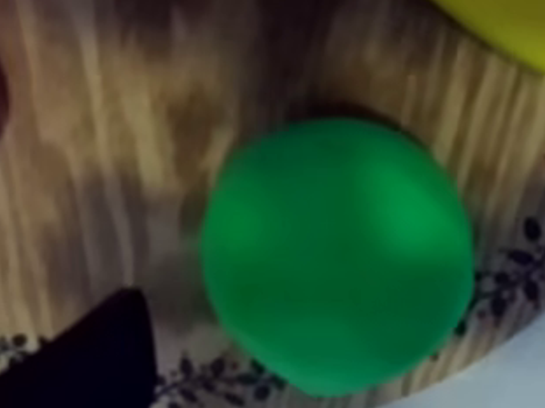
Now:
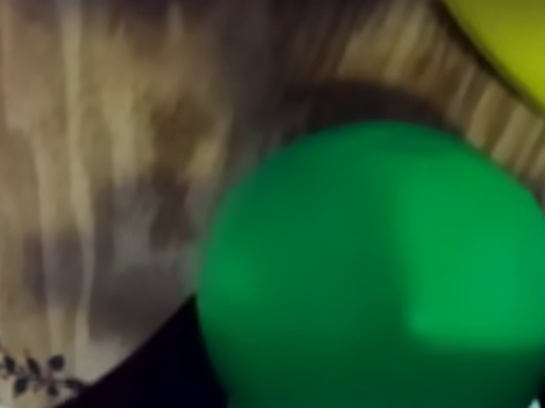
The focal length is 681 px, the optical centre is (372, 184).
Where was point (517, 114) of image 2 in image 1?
[491, 64]
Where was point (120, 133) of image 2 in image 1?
[142, 133]
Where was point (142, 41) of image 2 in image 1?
[152, 46]
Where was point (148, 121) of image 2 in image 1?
[165, 117]
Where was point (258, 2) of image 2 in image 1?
out of view
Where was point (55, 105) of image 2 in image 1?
[82, 116]
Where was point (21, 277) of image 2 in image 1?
[69, 280]
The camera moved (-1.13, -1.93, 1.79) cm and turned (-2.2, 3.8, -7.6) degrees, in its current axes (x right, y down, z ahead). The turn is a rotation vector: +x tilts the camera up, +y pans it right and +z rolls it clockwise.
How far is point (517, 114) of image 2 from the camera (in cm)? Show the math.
Match in image 1: (491, 64)
Lens distortion: small
Without the rotation = (491, 64) rotated by (2.2, -3.8, 7.6) degrees = (462, 52)
Disparity in y = 52 - 114 = -62 px
Pixels from centre = 52 - 184 = -132 px
Depth = (focal length × move down - pixels from centre × move ahead) / disparity = (681 × (-1.93) - (-132) × 1.79) / (-62) = (-1314.33 - (-236.28)) / (-62) = -1078.05 / (-62) = 17.4 cm
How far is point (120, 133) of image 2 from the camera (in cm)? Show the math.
Match in image 1: (142, 133)
Lens distortion: too large to triangulate
Depth by eye ≈ 17.4 cm
